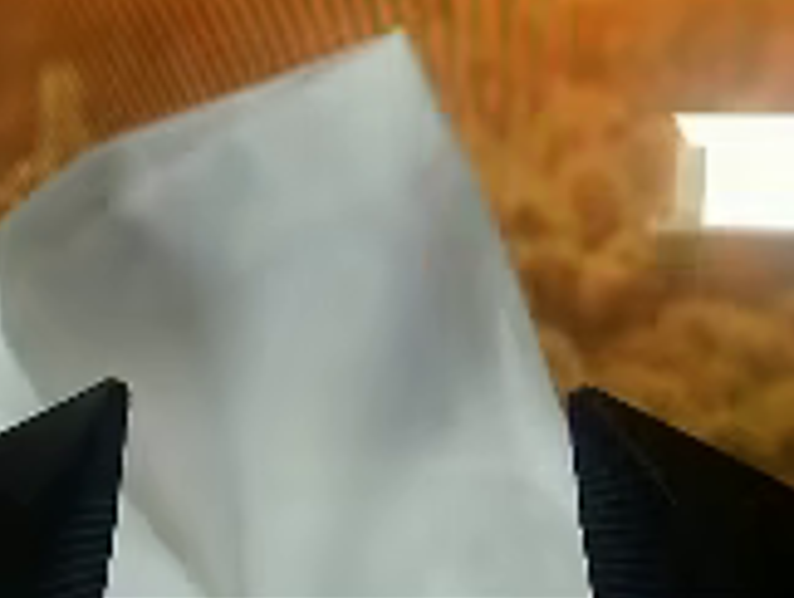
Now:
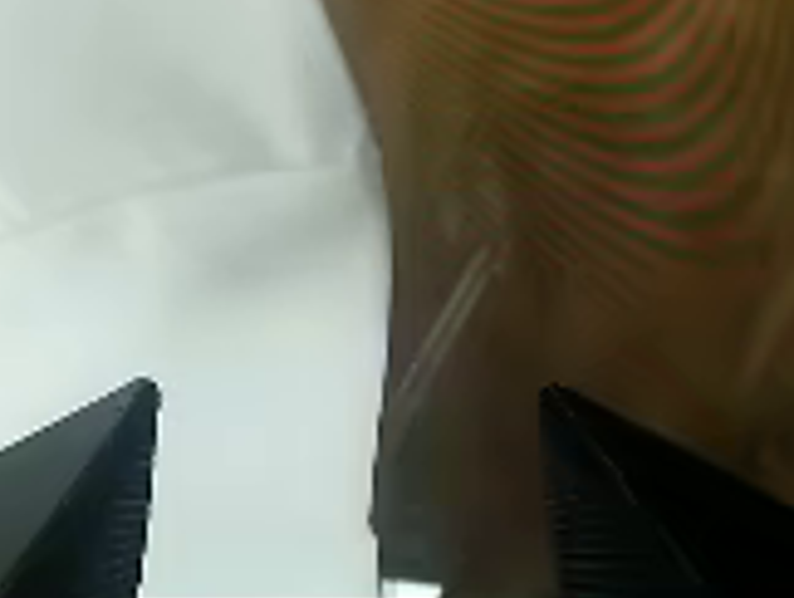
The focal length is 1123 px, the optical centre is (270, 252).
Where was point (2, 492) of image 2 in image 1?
on the gripper
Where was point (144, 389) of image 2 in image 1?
on the gripper
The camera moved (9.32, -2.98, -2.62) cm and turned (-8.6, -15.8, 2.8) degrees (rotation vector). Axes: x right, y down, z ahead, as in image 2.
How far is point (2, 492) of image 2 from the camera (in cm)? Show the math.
Same point in image 1: it moves with the camera, so can't triangulate
Depth ~ 12.4 cm
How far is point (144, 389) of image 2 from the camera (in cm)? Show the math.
Same point in image 1: it moves with the camera, so can't triangulate
Depth ~ 16.4 cm
